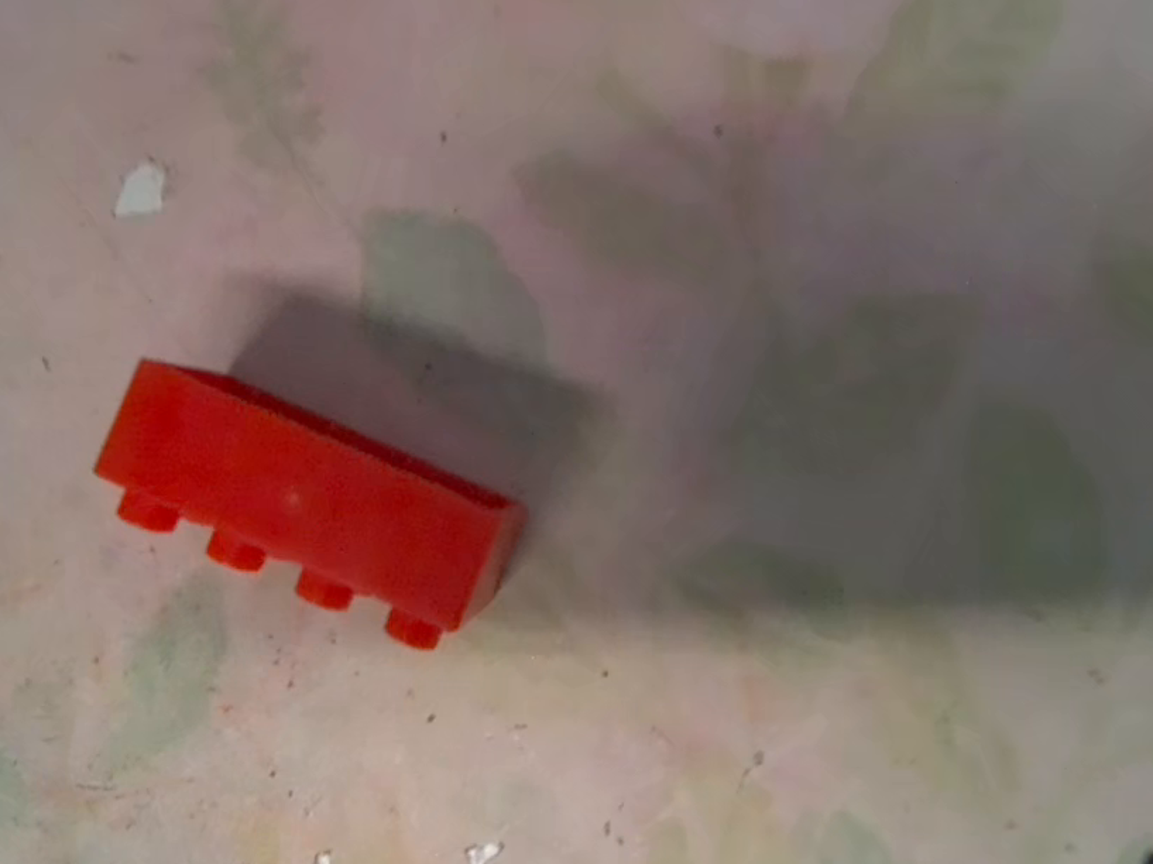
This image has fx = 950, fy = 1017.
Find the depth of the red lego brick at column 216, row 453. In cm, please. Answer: 15.1 cm.
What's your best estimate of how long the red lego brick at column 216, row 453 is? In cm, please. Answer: 6.5 cm.
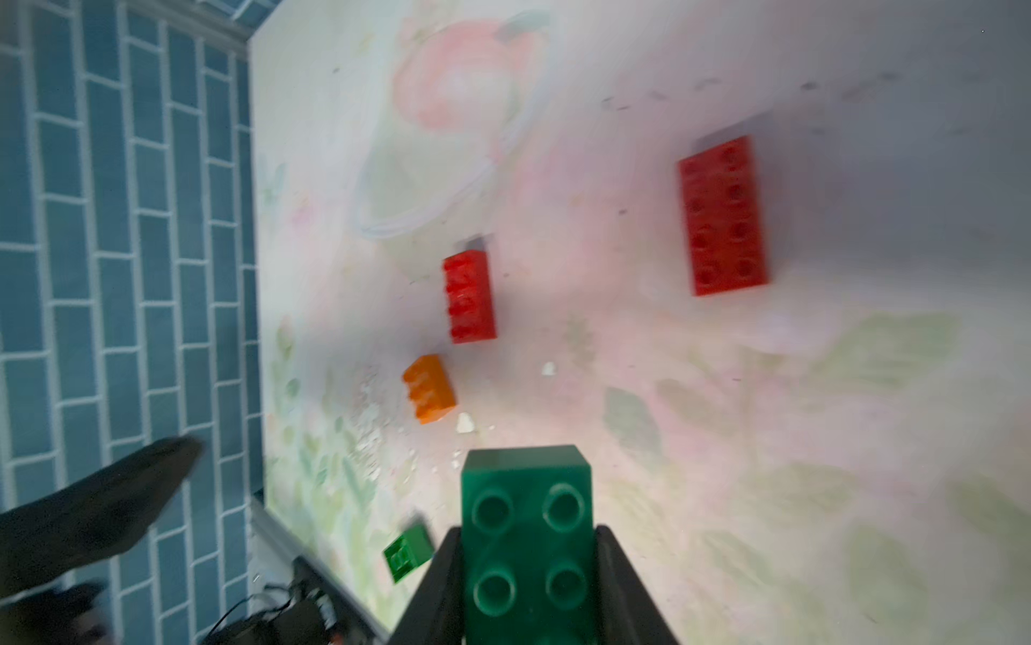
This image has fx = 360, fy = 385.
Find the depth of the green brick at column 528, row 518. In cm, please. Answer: 8.1 cm.
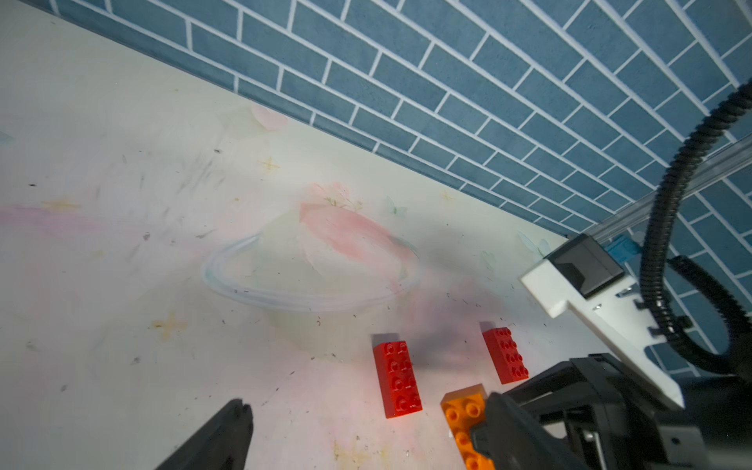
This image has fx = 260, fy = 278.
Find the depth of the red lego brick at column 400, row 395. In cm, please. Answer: 25.2 cm.
